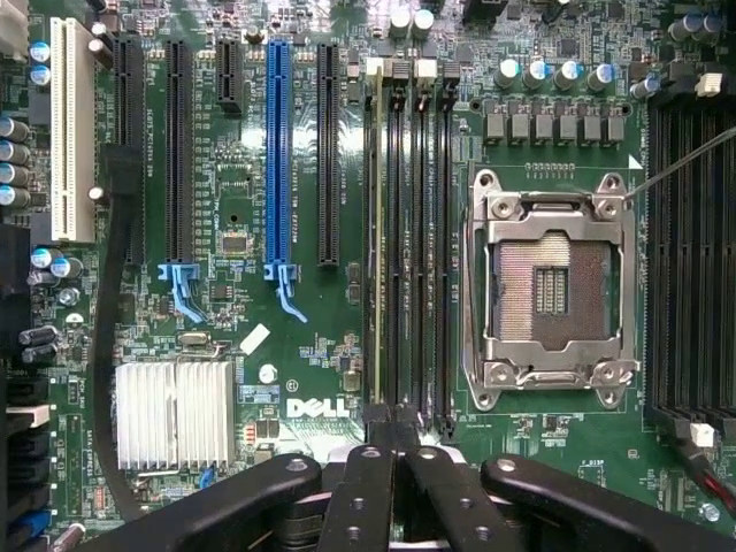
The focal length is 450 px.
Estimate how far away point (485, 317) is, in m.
0.192
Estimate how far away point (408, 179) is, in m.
0.192
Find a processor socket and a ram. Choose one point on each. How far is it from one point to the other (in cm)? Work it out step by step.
Processor socket: pixel (550, 288), depth ≈ 19.6 cm
Ram: pixel (376, 230), depth ≈ 19.2 cm
Offset across the image ≈ 7.9 cm
Depth offset = 19.6 - 19.2 = 0.4 cm
Distance = √(offset across the image² + depth offset²) = √(7.9² + 0.4²) = 7.9 cm
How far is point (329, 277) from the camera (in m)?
0.193
